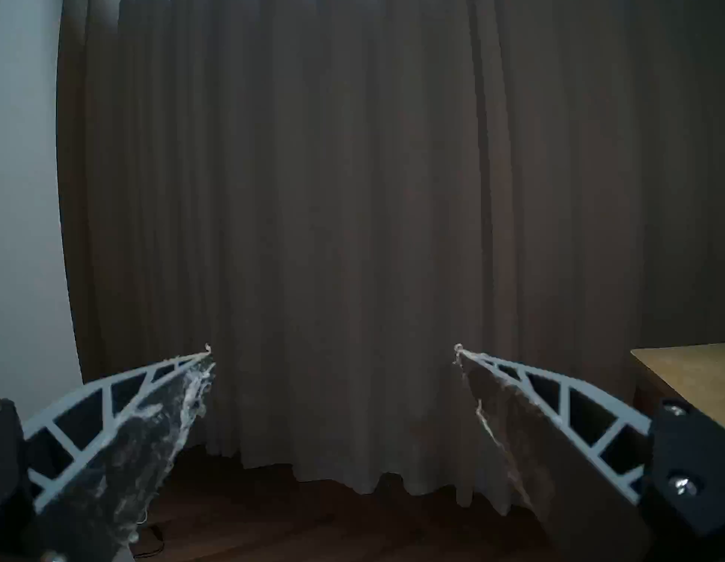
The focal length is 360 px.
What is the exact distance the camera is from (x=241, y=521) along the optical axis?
118.8 centimetres

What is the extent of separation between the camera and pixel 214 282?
4.562 feet

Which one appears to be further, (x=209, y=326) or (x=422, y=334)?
(x=209, y=326)

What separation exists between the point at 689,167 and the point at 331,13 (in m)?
1.261

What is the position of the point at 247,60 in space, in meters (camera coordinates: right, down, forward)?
(-0.424, -0.815, 1.227)

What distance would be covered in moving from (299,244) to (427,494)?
1.037m

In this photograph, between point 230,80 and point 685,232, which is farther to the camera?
point 230,80

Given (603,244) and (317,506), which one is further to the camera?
(317,506)

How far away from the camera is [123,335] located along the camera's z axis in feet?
5.251

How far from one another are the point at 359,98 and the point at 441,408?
110.2cm

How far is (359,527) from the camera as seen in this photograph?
1176 millimetres

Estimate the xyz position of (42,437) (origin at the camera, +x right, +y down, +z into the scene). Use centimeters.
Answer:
(-6.3, 3.2, 5.9)

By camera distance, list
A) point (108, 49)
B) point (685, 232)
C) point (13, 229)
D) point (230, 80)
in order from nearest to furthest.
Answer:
point (13, 229)
point (685, 232)
point (230, 80)
point (108, 49)

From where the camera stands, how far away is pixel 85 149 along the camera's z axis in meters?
1.486

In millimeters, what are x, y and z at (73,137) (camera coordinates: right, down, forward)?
(-1346, -659, 1436)

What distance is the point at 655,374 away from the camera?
1.603 feet

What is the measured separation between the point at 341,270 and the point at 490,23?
910mm

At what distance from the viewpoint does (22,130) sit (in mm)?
588

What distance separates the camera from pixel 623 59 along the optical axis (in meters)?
0.934

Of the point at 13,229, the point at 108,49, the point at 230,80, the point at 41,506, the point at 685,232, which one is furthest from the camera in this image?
the point at 108,49

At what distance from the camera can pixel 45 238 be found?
66.8 centimetres

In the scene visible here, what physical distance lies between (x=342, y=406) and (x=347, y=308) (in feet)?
1.251

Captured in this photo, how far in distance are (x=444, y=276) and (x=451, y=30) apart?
0.780 m
